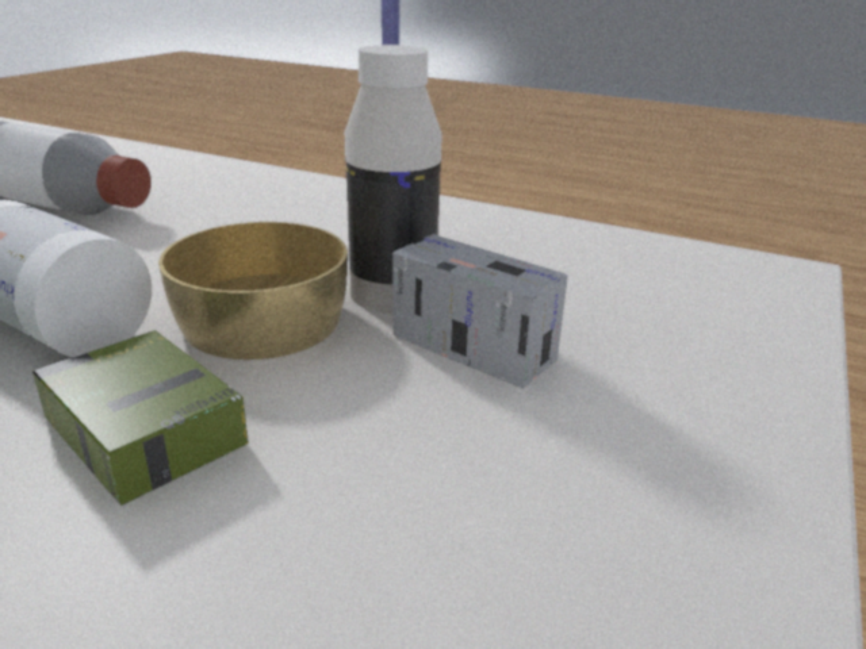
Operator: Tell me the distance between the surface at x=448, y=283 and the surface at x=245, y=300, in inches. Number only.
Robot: 3.2
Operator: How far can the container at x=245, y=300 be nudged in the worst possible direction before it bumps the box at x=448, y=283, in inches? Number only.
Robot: 0.9
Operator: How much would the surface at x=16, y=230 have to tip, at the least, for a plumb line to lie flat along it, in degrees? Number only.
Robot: 71
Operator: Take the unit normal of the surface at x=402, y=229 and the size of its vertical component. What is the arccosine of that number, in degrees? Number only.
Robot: 90
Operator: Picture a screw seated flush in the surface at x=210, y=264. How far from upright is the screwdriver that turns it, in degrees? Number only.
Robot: 82
